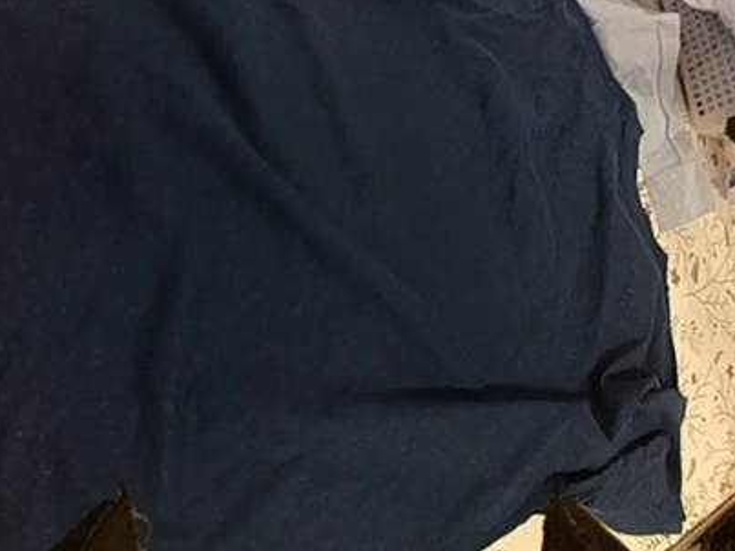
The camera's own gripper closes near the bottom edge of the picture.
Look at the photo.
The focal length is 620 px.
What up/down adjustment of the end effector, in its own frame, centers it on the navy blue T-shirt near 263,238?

In the end effector's frame, the vertical correction needed to align with the navy blue T-shirt near 263,238 is 5.6 cm down.

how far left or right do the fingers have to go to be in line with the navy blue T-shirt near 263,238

Roughly 3.9 cm left for the navy blue T-shirt near 263,238.

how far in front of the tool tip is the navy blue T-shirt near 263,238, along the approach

21.8 cm in the pointing direction.

